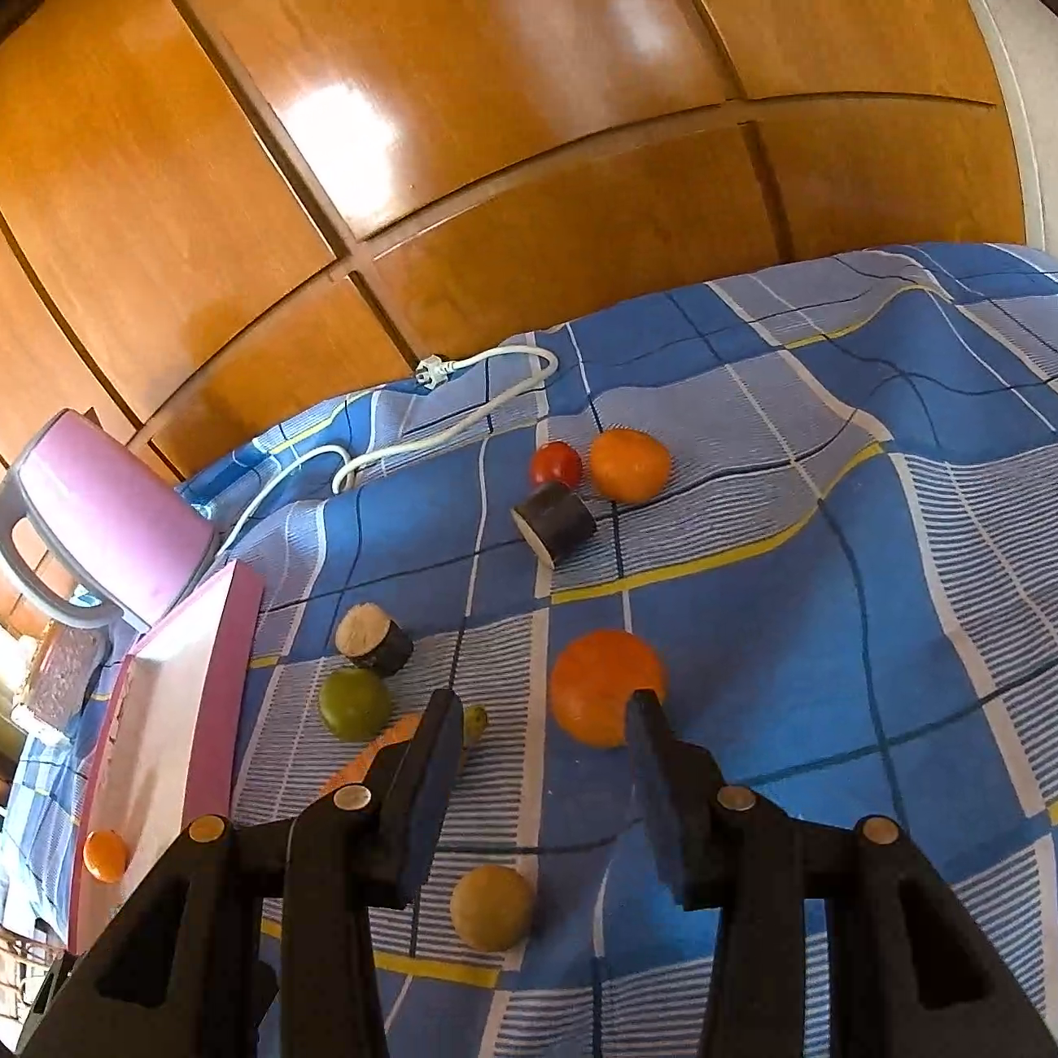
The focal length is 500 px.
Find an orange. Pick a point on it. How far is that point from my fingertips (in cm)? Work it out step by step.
Where the fingertips would meet: pixel (547, 705), depth ≈ 12.9 cm
Orange: pixel (596, 674), depth ≈ 15.3 cm
Forward = object depth − fingertip depth = 15.3 − 12.9 = 2.4 cm
Right of the fingertips ≈ 1.5 cm
Down from the fingertips ≈ -0.3 cm
Straight-line distance = √(forward² + right² + down²) = √(2.4² + 1.5² + (-0.3)²) = 2.8 cm
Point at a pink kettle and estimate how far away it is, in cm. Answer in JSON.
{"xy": [116, 526], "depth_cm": 34.2}
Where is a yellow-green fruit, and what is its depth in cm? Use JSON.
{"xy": [492, 902], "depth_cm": 12.3}
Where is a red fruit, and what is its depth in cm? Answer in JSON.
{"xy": [555, 461], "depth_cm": 25.9}
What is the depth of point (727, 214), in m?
0.35
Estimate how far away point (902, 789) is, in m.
0.11
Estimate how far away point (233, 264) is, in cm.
36.5
